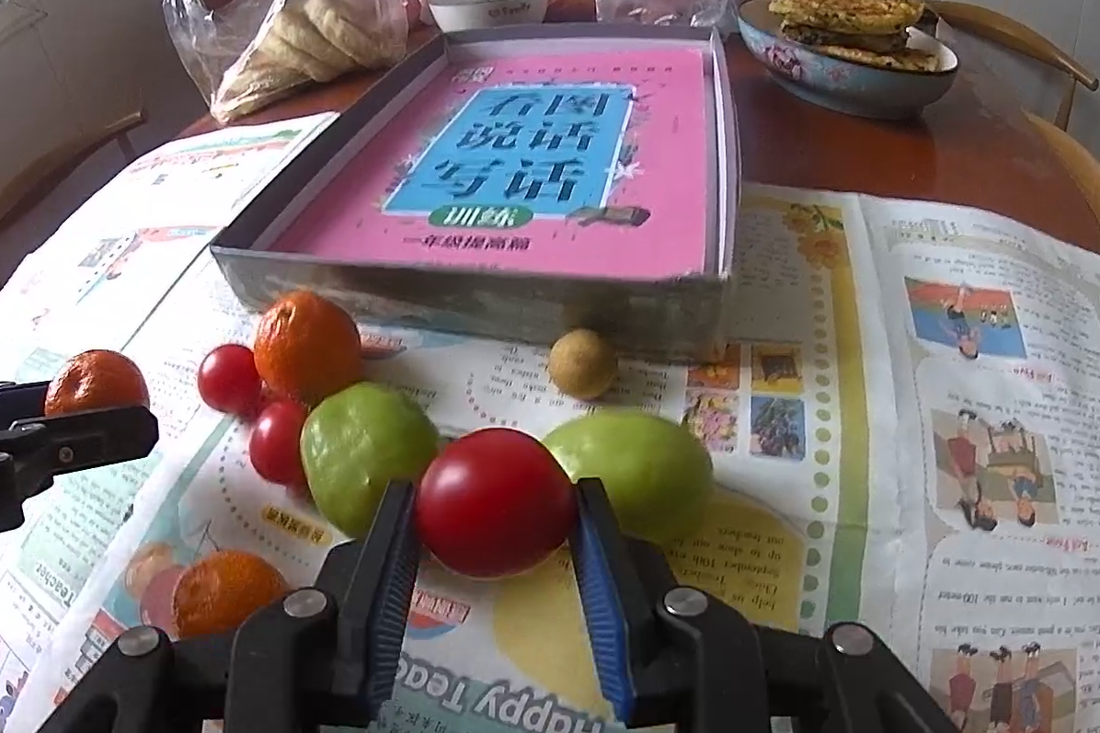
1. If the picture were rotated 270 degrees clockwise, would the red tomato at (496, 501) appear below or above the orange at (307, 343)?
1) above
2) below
1
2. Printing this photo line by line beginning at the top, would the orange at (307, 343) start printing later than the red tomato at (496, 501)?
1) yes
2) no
2
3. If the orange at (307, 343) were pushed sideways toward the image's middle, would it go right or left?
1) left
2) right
2
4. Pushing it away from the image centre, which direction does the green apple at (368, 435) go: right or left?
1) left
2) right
1
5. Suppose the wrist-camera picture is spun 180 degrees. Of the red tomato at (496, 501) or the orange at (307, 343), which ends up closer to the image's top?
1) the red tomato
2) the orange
1
